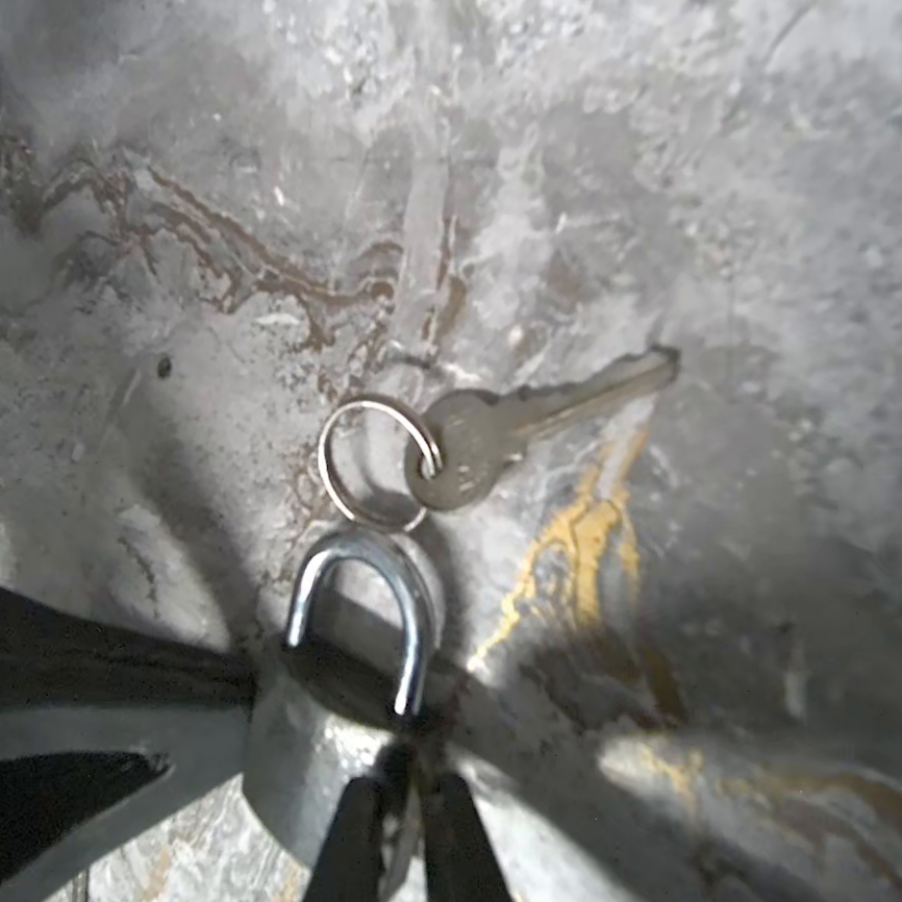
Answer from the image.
If x-coordinates increased from the right edge toward the left edge, would the key at pixel column 483, row 428 have a higher x-coordinate than the silver padlock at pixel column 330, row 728? Answer: No.
If the arm carries something sideways from the silver padlock to the key at pixel column 483, row 428, which direction does it move across the picture, right or left? Answer: Right.
